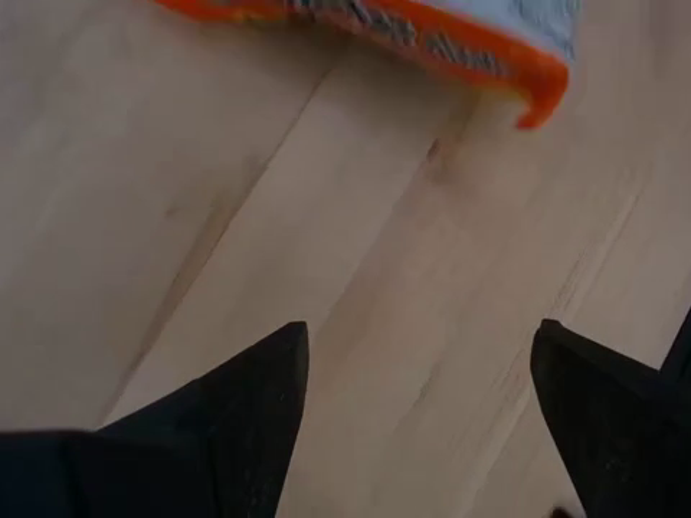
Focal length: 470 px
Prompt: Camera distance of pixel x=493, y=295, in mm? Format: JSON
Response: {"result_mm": 185}

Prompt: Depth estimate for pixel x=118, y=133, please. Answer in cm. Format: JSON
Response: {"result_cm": 15.0}

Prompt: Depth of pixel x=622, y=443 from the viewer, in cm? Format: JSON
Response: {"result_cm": 6.8}

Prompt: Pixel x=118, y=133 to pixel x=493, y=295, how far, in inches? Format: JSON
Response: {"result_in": 5.7}

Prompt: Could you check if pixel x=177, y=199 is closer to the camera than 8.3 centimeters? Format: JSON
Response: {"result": false}

